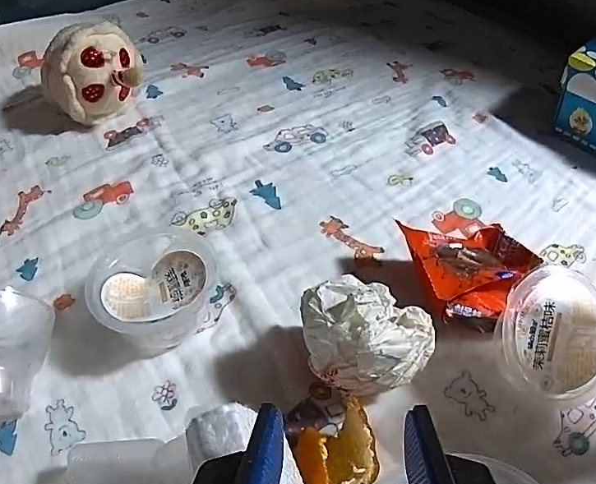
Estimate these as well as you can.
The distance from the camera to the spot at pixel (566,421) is 218 millimetres.
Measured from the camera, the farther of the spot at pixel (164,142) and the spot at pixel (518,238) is the spot at pixel (164,142).
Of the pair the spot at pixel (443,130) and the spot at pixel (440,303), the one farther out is the spot at pixel (443,130).
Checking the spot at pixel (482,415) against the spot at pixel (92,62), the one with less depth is the spot at pixel (482,415).
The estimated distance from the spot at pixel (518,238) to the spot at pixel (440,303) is 116 millimetres.
